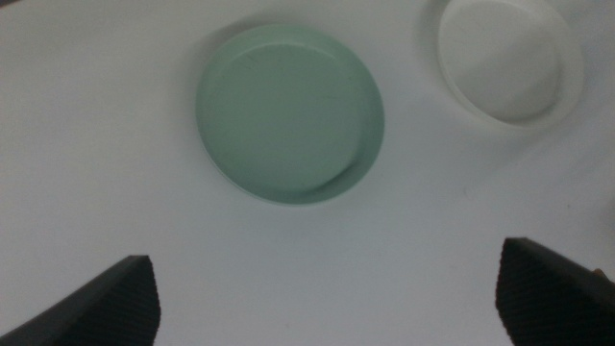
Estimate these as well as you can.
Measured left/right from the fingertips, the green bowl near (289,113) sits 2.1cm to the left.
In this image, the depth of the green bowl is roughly 44.4cm.
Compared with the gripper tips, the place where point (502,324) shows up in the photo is lower.
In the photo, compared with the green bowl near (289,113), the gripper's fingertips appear lower.
